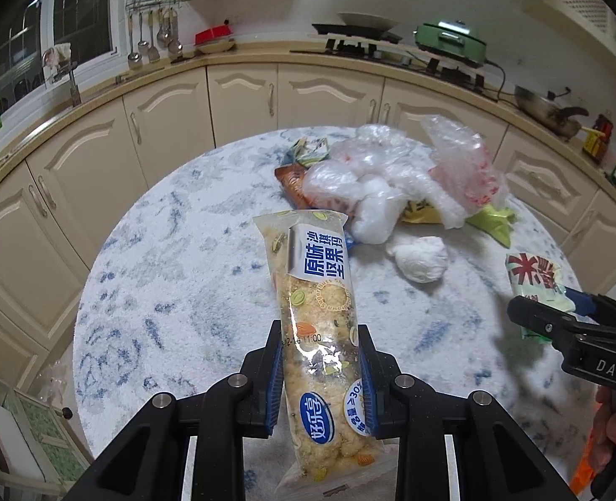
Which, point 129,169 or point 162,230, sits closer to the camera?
point 162,230

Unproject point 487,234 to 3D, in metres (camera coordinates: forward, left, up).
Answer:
(0.255, -0.207, 0.021)

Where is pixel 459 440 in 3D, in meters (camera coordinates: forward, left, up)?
(0.054, -0.045, -0.056)

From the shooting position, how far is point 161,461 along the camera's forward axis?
4.1 centimetres

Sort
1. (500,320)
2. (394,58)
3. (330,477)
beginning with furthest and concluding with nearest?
1. (394,58)
2. (500,320)
3. (330,477)

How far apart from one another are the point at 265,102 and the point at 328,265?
3.371 ft

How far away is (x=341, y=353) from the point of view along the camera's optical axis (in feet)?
0.32

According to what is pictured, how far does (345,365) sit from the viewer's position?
9.4 centimetres

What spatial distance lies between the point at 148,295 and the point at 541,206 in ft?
3.34

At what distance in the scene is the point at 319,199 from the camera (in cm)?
21.5

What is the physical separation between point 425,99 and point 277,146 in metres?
0.57

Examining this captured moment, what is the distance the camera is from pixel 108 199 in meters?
0.82

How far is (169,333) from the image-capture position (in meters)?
0.17

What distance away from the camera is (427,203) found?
21.9cm

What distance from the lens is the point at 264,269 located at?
0.21m

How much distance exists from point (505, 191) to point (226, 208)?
272 millimetres

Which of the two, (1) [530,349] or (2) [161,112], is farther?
(2) [161,112]
